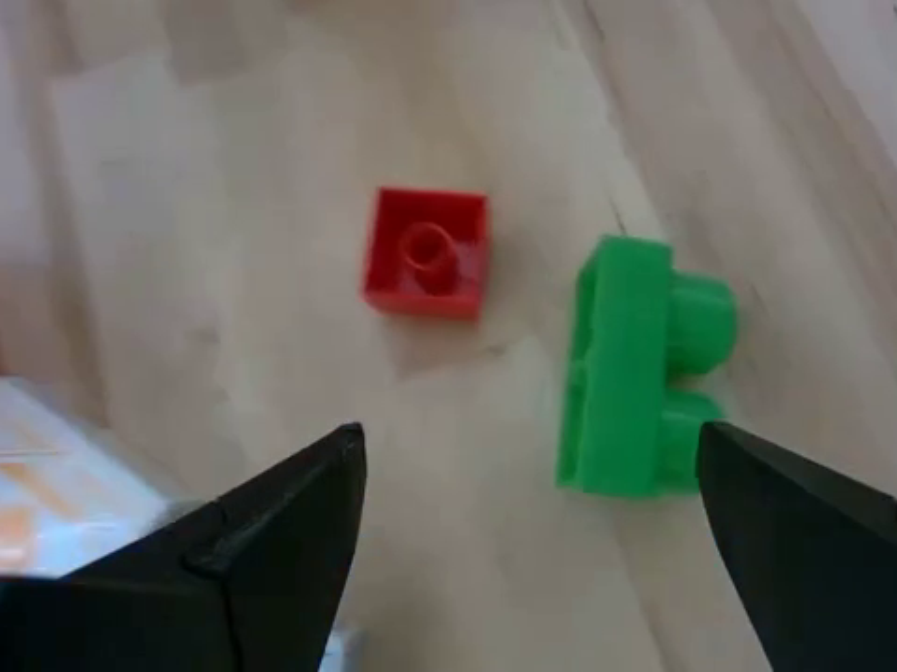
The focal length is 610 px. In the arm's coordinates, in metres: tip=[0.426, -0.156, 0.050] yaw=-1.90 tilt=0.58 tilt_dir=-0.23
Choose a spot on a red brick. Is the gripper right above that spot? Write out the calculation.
Red brick: at (428, 252)
Going straight down, the gripper lands at: (531, 458)
Gap right in the image ~ -0.027 m
Gap up in the image ~ 0.054 m
Image right, in the arm's axes = (cos(yaw), sin(yaw)) = (cos(-1.90), sin(-1.90)) = (-0.323, -0.946)
Image up, in the arm's axes = (-sin(yaw), cos(yaw)) = (0.946, -0.323)
Move = gap right * image right + gap up * image up = -0.027 * (-0.323, -0.946) + 0.054 * (0.946, -0.323) = (0.060, 0.008) m
Target = tip + move = (0.426, -0.156) + (0.060, 0.008) = (0.486, -0.148) m
Distance to move = sqrt(0.060**2 + 0.008**2) = 0.061 m
Lined up (within 0.02 m)? 0.061 >= 0.02, so no
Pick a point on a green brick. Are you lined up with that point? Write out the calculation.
Green brick: at (636, 391)
Going straight down, the gripper lands at: (531, 458)
Gap right in the image ~ 0.024 m
Gap up in the image ~ 0.013 m
Image right, in the arm's axes = (cos(yaw), sin(yaw)) = (cos(-1.90), sin(-1.90)) = (-0.323, -0.946)
Image up, in the arm's axes = (-sin(yaw), cos(yaw)) = (0.946, -0.323)
Move = gap right * image right + gap up * image up = 0.024 * (-0.323, -0.946) + 0.013 * (0.946, -0.323) = (0.005, -0.027) m
Target = tip + move = (0.426, -0.156) + (0.005, -0.027) = (0.431, -0.183) m
Distance to move = sqrt(0.005**2 + (-0.027)**2) = 0.027 m
Lined up (within 0.02 m)? 0.027 >= 0.02, so no
